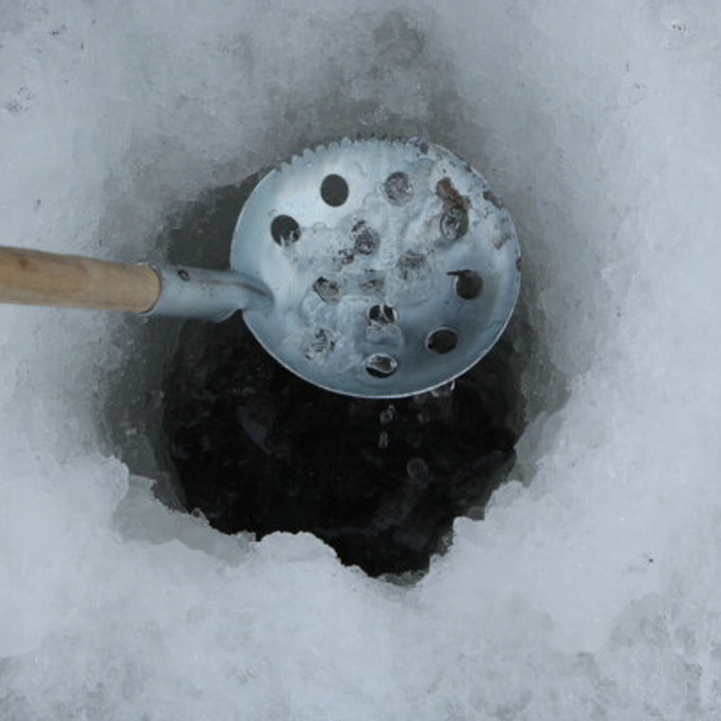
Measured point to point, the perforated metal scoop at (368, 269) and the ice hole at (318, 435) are 13.5 cm apart.
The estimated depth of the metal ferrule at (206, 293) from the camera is 68.5 cm.
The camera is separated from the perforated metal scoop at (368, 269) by 73.9 cm.
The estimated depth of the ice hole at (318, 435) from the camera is 83.7 cm.
